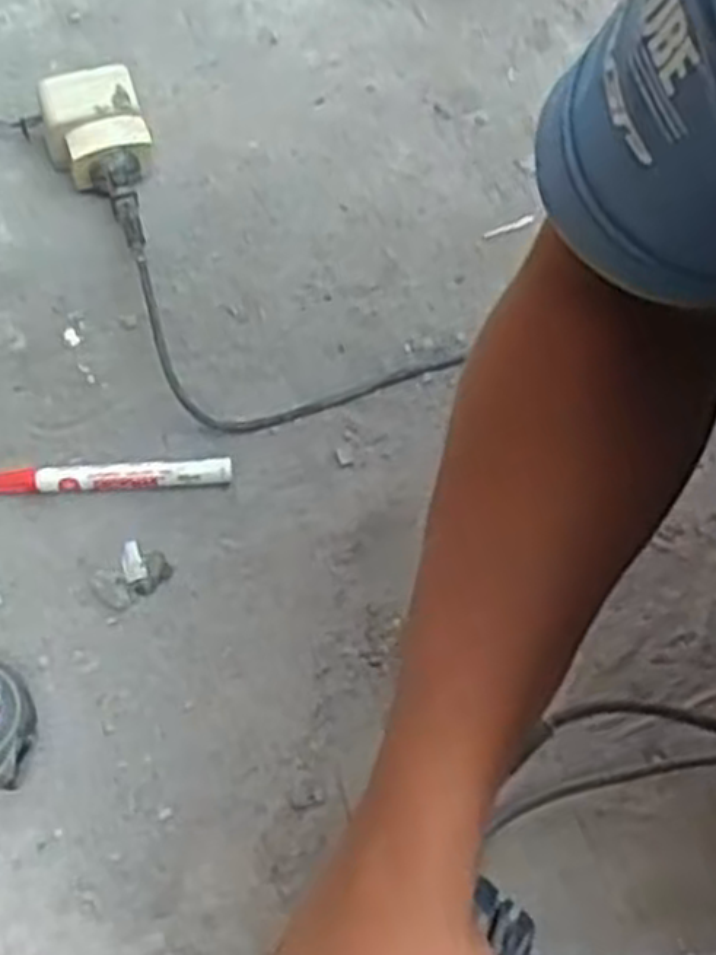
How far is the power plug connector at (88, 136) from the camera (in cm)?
80.5
